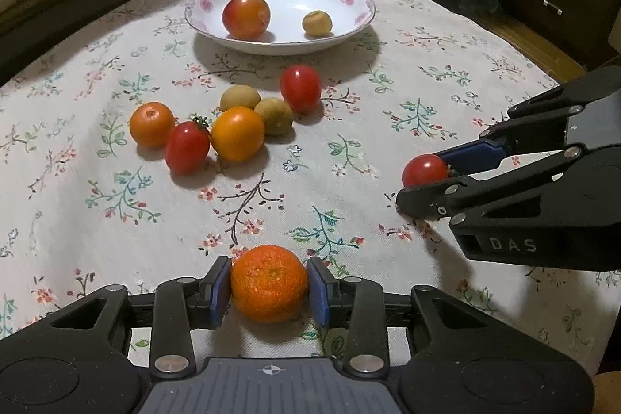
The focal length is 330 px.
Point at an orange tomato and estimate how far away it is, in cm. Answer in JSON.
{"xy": [247, 17], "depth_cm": 26.1}
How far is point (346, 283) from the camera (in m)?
0.11
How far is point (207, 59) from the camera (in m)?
0.28
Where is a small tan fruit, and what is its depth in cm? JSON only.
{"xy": [317, 23], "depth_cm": 27.2}
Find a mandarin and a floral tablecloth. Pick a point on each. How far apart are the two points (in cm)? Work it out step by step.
Mandarin: at (268, 281), depth ~ 13.2 cm
Floral tablecloth: at (51, 200), depth ~ 18.0 cm
Gap across the image ~ 14.4 cm
Depth gap = 18.0 - 13.2 = 4.8 cm
Straight-line distance = sqrt(gap across the image**2 + depth gap**2) = sqrt(14.4**2 + 4.8**2) = 15.2 cm
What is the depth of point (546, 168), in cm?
9.4
